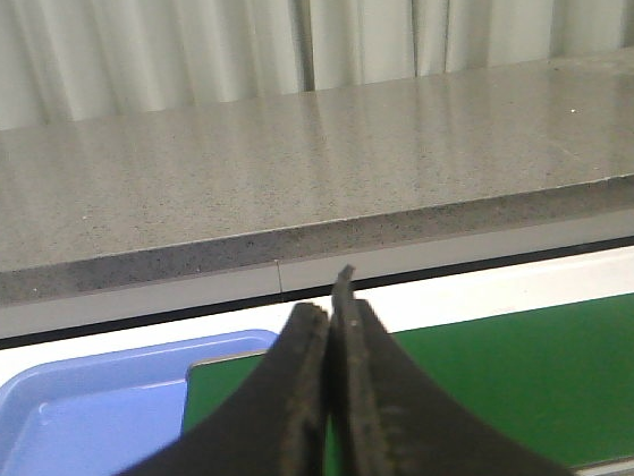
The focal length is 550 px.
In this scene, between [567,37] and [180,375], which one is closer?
[180,375]

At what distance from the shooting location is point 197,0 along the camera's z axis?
1083 millimetres

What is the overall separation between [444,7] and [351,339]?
117.3 centimetres

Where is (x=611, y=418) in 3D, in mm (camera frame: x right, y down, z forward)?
(187, 114, 357)

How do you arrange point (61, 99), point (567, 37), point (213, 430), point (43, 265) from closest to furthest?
point (213, 430)
point (43, 265)
point (61, 99)
point (567, 37)

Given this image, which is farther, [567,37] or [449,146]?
[567,37]

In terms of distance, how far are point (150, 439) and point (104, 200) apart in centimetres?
35.5

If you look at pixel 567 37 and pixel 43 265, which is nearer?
pixel 43 265

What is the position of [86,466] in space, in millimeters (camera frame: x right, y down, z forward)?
(-186, 184, 468)

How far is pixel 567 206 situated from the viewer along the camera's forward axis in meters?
0.621

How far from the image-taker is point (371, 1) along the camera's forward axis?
1.116 meters

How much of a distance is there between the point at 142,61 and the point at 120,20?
0.085 m

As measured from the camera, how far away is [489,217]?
617 millimetres

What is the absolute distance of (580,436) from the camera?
1.145ft

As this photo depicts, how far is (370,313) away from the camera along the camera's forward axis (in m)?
0.110

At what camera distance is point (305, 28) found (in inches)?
45.18

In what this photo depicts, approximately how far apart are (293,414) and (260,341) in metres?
0.470

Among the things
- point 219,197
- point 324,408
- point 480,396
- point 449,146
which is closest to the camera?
point 324,408

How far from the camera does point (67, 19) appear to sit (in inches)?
41.97

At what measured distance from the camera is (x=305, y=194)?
0.675 meters

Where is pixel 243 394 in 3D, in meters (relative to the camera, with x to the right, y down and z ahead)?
(-0.011, 0.023, 0.082)

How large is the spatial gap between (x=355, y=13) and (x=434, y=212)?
0.689m

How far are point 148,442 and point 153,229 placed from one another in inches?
9.37
